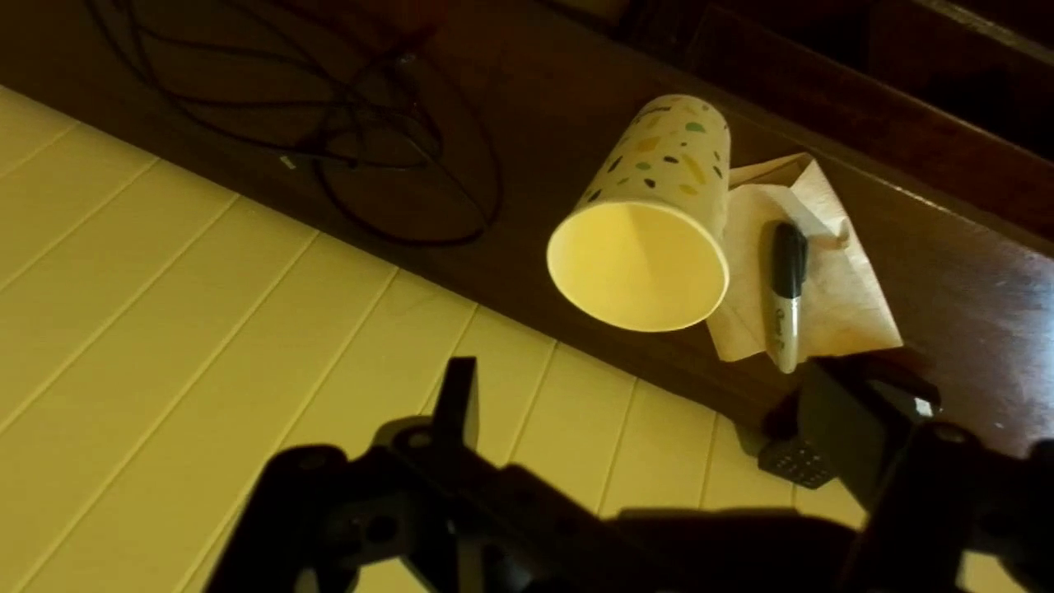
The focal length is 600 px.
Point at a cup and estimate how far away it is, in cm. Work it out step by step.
Pixel: (635, 256)
Edge pixels: (599, 320), (729, 136)
Size in the image = √((729 - 599)² + (320 - 136)²) = 225 px
Real size ≈ 12.1 cm
Depth = focal length × real size / size in the image = 600 × 12.1 / 225 = 32.3 cm
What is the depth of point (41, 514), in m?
0.39
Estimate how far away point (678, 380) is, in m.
0.54
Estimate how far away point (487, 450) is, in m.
0.49
